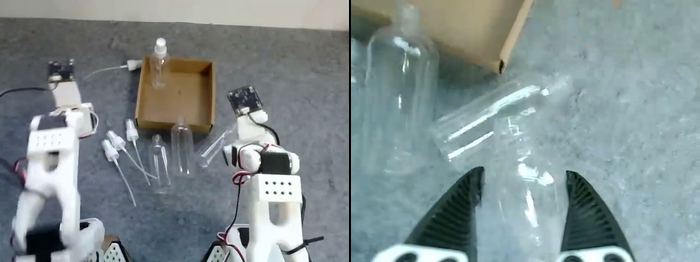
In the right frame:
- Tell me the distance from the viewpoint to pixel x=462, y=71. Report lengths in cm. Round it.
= 20
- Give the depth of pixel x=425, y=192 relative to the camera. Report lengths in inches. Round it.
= 8
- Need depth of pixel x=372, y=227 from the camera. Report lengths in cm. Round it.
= 19
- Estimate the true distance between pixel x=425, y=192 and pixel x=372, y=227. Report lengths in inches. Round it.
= 2
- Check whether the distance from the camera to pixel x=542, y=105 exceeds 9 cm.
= yes
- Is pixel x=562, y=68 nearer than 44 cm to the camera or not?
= yes
